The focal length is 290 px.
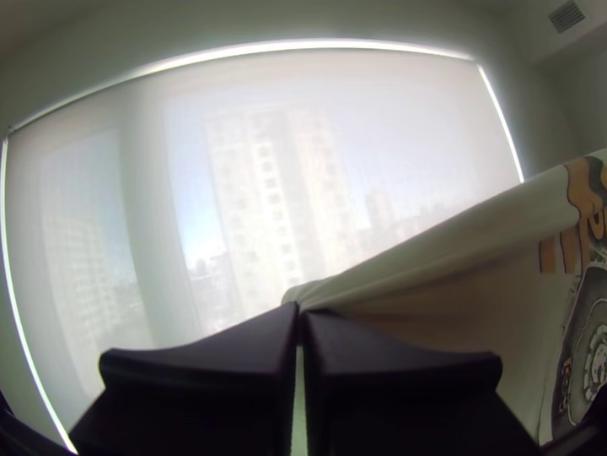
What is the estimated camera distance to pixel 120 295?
2.137 feet

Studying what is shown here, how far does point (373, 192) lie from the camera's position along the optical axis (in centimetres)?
80.0

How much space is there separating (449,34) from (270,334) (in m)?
1.386

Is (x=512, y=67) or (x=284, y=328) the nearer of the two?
(x=284, y=328)

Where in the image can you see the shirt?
[437, 254]

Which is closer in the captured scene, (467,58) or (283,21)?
(283,21)

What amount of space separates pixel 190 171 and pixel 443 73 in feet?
3.164

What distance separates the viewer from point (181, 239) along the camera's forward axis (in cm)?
70.0

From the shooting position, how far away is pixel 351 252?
77.2 cm

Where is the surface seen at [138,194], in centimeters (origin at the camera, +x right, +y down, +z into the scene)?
(-44.1, -9.1, 68.8)

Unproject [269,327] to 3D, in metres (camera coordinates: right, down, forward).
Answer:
(-0.009, 0.025, 0.071)

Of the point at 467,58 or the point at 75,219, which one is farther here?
the point at 467,58

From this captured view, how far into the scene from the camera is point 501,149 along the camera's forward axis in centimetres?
92.4

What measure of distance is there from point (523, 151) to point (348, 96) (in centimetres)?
82.5

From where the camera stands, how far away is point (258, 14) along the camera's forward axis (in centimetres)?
76.8

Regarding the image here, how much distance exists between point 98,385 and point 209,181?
2.260 feet

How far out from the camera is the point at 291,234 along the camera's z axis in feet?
2.460

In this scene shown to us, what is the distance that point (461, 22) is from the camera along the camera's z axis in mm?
972
